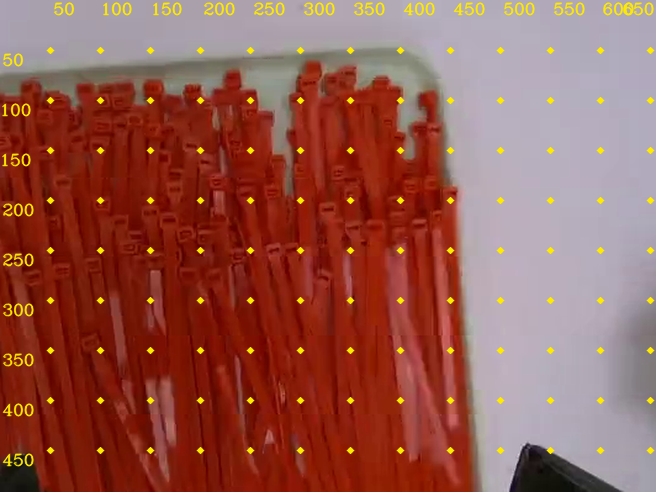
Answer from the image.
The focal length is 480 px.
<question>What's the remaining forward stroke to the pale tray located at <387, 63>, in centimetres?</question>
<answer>Approximately 22.7 centimeters</answer>
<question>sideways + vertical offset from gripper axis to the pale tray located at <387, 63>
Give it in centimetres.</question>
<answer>Right 6.2 centimeters; up 7.4 centimeters</answer>
